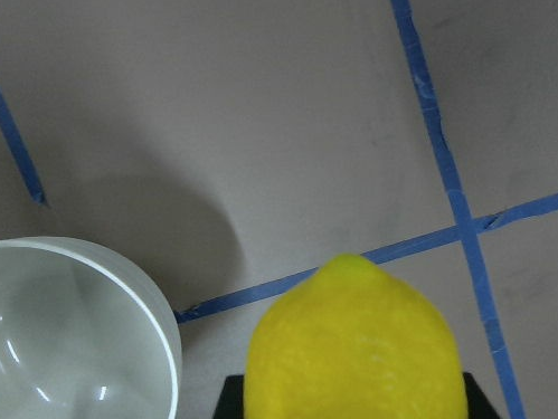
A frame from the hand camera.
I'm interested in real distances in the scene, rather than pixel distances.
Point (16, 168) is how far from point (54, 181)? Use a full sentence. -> The actual distance between point (54, 181) and point (16, 168) is close to 2.4 cm.
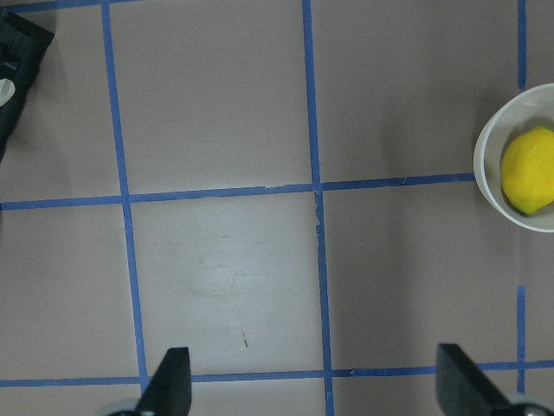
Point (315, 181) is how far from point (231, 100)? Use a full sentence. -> The actual distance between point (231, 100) and point (315, 181) is close to 14.1 cm.
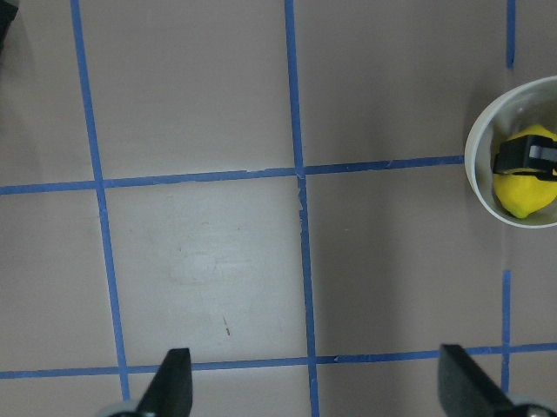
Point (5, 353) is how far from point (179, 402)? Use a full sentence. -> The actual distance between point (179, 402) and point (5, 353) is close to 51.5 cm.
